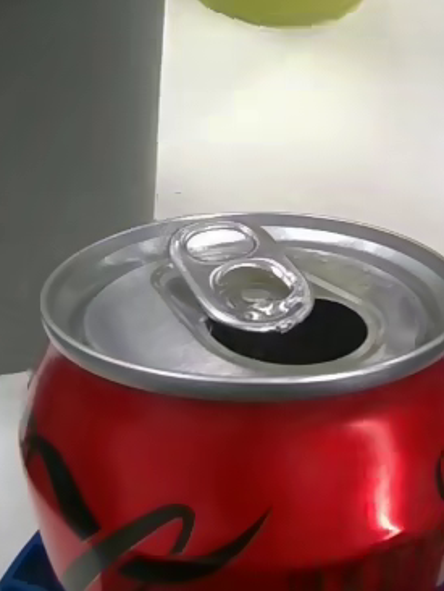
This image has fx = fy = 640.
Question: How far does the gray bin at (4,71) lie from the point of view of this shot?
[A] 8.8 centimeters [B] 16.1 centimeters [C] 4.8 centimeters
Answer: B

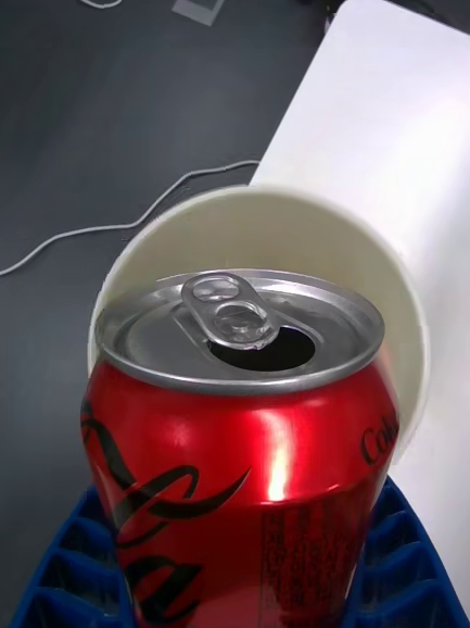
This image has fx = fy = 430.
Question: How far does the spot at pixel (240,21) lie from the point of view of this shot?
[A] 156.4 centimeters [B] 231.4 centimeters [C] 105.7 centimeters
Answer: A

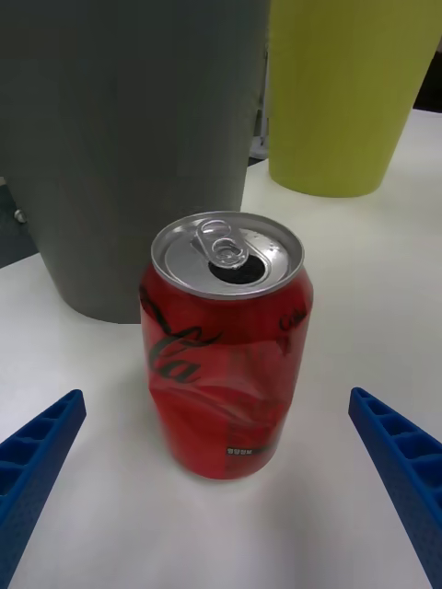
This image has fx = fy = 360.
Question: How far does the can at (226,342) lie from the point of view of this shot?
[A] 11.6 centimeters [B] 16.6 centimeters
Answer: A

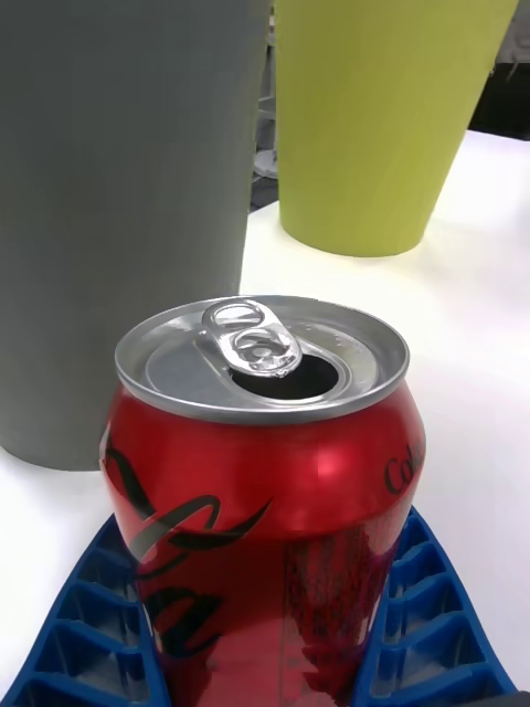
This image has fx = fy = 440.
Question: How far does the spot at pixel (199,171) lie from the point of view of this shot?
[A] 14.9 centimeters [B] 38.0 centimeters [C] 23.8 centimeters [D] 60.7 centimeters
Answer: A

